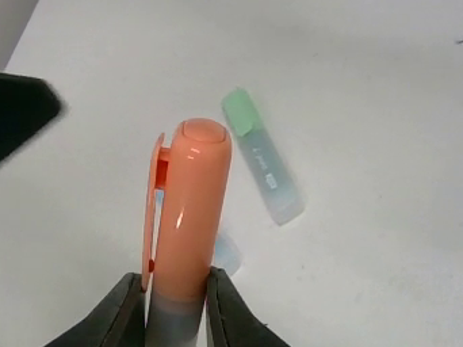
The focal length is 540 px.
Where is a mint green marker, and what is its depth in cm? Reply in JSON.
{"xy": [279, 191], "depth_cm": 38.5}
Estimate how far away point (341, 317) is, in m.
0.33
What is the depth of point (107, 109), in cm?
53.9
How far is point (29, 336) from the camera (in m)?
0.52
